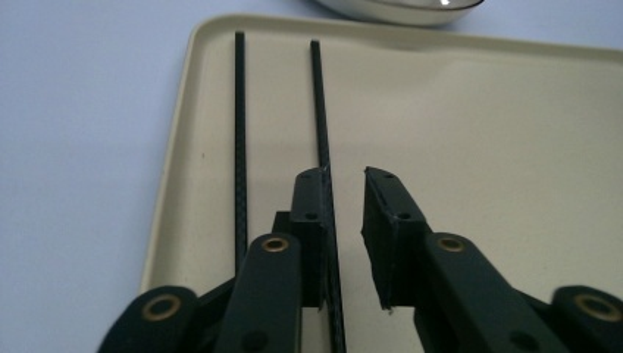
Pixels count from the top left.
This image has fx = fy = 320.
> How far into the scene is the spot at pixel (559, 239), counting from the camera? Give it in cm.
15.3 cm
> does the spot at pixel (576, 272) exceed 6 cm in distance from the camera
yes
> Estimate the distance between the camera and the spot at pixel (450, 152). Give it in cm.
17.7 cm
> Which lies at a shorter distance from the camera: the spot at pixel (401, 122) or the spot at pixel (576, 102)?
the spot at pixel (401, 122)
